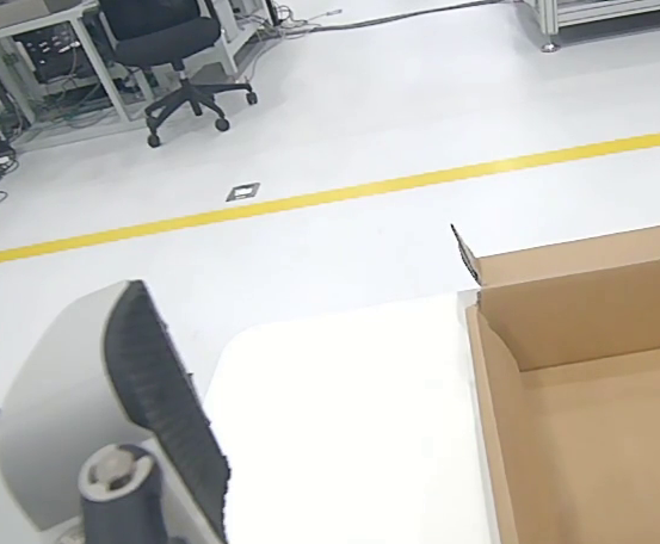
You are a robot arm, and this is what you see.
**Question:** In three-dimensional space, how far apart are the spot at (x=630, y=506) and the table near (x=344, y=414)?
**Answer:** Approx. 0.7ft

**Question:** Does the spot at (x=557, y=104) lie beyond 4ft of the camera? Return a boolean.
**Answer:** True

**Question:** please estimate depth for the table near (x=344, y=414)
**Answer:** Approx. 1.4ft

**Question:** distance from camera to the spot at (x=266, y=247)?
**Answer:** Approx. 6.7ft

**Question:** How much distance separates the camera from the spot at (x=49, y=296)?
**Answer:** Approx. 7.3ft

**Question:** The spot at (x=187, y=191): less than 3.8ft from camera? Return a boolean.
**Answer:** False

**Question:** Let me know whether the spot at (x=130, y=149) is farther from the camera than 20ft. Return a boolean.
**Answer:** False

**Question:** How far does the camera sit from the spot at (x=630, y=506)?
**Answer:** Approx. 0.9ft

